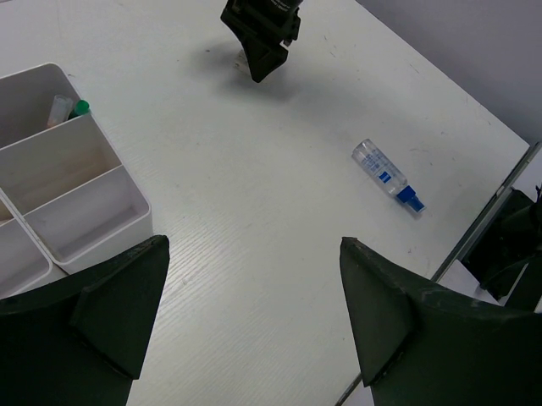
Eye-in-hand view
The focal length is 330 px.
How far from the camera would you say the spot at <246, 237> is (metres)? 0.408 m
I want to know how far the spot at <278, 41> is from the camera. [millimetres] 440 mm
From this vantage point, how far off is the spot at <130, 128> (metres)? 0.438 m
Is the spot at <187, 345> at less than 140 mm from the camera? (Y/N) N
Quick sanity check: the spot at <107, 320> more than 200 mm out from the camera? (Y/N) N
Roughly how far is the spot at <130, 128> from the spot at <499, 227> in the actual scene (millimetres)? 547 mm
